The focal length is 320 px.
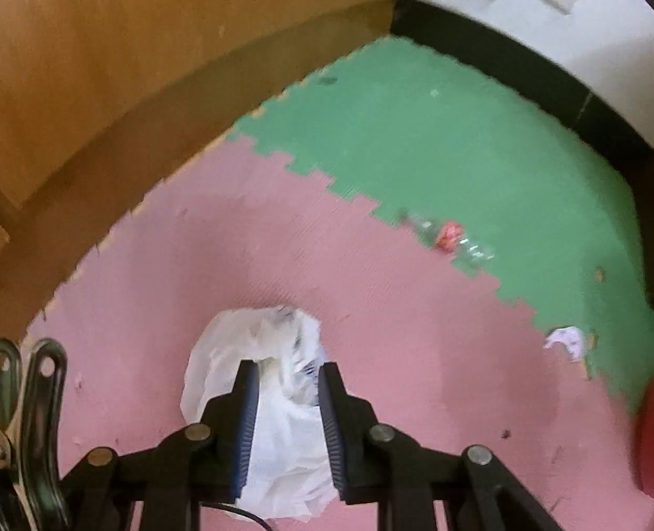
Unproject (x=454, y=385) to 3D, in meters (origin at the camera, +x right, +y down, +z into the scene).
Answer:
(0.119, 0.106, 0.264)

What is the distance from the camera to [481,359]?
27.7cm

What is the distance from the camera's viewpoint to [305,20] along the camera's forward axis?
1.127ft

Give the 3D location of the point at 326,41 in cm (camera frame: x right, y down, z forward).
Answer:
(1.3, -38.4, 45.6)

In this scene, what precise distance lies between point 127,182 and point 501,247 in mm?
430

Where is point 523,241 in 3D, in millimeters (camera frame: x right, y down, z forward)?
(248, -33, 351)

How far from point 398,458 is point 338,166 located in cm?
35.0

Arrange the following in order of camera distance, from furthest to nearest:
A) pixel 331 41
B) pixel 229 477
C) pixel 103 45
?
pixel 331 41, pixel 103 45, pixel 229 477

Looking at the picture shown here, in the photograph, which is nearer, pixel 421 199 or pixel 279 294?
pixel 279 294

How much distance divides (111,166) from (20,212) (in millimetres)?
108

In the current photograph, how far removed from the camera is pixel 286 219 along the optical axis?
333 millimetres

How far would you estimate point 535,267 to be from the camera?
33.4 cm

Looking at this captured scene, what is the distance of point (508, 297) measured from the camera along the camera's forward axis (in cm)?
31.2

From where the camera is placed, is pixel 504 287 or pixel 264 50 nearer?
pixel 504 287

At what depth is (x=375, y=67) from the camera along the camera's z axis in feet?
1.710

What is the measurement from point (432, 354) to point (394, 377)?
0.139ft

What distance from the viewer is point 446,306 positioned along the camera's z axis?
30.0cm

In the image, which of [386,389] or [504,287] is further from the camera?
[504,287]

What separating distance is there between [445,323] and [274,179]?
0.242 m

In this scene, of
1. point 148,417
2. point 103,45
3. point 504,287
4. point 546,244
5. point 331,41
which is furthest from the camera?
point 331,41

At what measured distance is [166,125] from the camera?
0.301m

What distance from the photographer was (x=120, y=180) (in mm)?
287

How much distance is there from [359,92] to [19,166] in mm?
467
